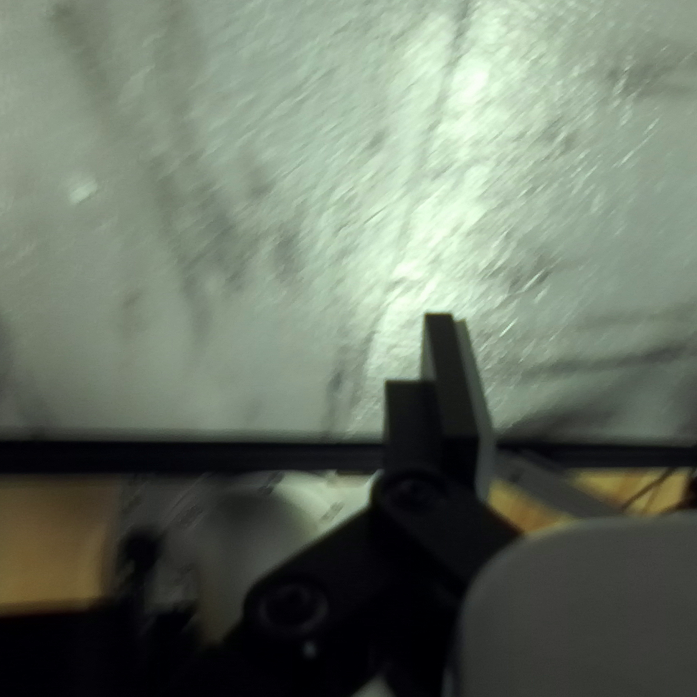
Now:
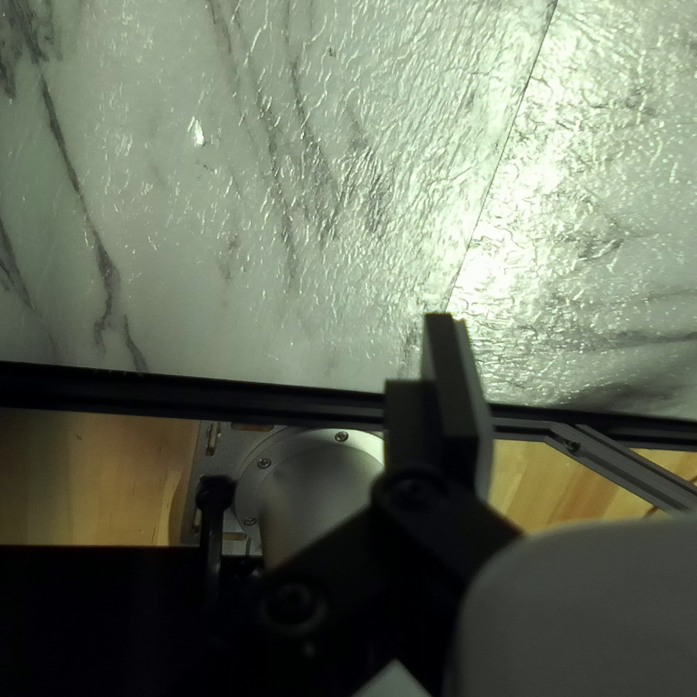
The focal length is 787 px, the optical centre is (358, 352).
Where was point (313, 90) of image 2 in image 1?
[205, 137]
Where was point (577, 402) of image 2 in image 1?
[510, 436]
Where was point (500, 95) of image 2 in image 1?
[410, 132]
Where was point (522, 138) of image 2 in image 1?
[436, 175]
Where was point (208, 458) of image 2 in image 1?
[129, 515]
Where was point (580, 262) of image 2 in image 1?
[505, 298]
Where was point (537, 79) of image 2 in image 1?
[448, 115]
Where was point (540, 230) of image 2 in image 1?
[461, 268]
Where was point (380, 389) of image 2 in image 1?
[302, 438]
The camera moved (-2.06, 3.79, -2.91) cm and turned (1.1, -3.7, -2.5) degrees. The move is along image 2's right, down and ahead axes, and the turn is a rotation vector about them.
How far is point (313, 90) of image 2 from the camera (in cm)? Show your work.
Same point in image 1: (205, 137)
Lens distortion: small
With the camera's turn undone = (205, 137) rotated by (-1.1, 3.7, 2.5) degrees = (267, 150)
Shift in y = 150 - 90 = 60 px
Pixels from centre = 150 - 352 = -202 px
Depth = (focal length * move down - pixels from centre * move ahead) / shift = (787 * 3.79 - (-202) * (-2.91)) / 60 = (2982.73 - 587.82) / 60 = 2394.91 / 60 = 39.9 cm
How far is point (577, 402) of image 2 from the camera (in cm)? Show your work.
Same point in image 1: (510, 436)
Lens distortion: small
With the camera's turn undone = (510, 436) rotated by (-1.1, 3.7, 2.5) degrees = (560, 460)
Shift in y = 460 - 402 = 58 px
Pixels from centre = 460 - 352 = 108 px
Depth = (focal length * move down - pixels from centre * move ahead) / shift = (787 * 3.79 - 108 * (-2.91)) / 58 = (2982.73 - (-314.28)) / 58 = 3297.01 / 58 = 56.8 cm
